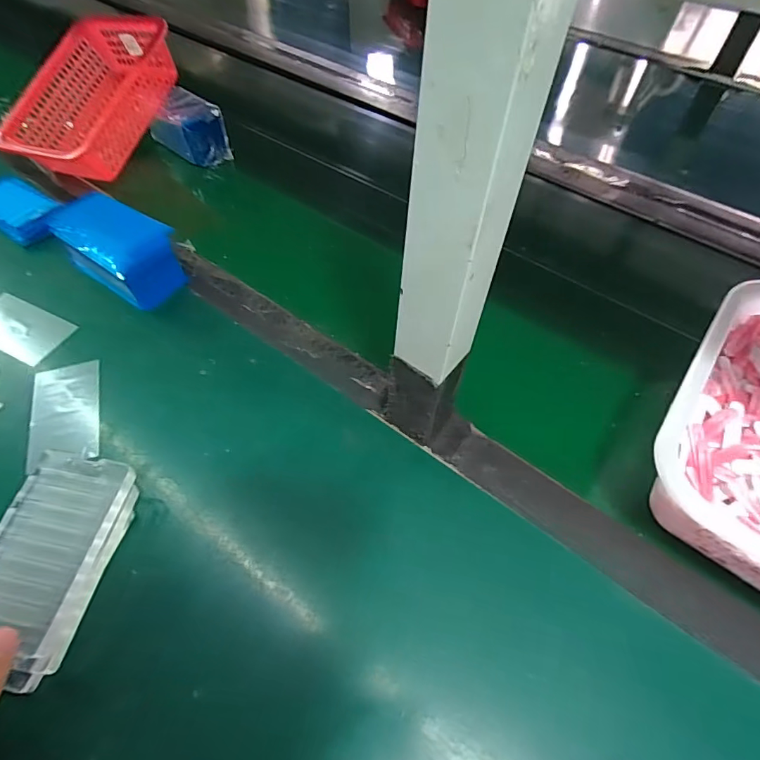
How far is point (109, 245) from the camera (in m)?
0.476
